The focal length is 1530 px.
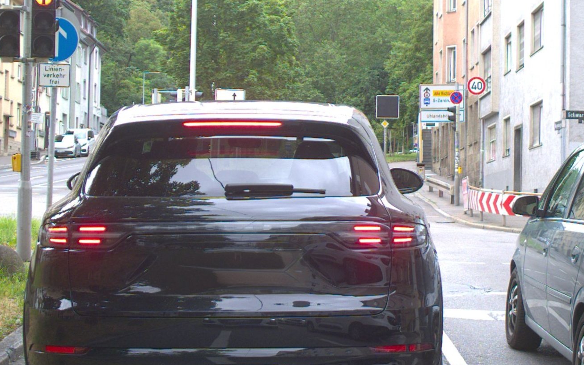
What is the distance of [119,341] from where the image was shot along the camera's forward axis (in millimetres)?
6591

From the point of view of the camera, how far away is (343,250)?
6574mm

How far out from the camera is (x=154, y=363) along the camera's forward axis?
6625mm

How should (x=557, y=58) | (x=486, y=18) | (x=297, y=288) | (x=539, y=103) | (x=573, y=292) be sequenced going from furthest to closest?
(x=486, y=18)
(x=539, y=103)
(x=557, y=58)
(x=573, y=292)
(x=297, y=288)

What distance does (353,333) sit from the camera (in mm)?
6613

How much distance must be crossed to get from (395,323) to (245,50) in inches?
2242

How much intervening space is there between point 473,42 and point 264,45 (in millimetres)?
9349

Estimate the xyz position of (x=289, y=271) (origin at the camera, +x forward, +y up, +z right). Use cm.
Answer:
(661, -38, -1)

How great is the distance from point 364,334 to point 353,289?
20 cm

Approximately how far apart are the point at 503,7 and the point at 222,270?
48.8 m

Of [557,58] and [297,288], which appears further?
[557,58]

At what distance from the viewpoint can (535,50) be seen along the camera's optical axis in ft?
156

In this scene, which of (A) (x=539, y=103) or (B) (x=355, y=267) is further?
(A) (x=539, y=103)

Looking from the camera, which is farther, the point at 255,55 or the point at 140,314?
the point at 255,55

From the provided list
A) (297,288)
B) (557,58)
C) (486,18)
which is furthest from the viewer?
(486,18)

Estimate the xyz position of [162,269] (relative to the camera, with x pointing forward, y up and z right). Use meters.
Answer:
(6.63, -0.38, -0.56)

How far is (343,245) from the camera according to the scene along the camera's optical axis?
664 centimetres

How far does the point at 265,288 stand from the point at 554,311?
3.67 metres

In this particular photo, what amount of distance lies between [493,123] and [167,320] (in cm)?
5063

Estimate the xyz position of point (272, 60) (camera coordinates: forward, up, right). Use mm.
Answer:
(62825, 4973, -800)

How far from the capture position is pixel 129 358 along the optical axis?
661 cm

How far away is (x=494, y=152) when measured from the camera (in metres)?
56.0

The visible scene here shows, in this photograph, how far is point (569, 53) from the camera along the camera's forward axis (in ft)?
131
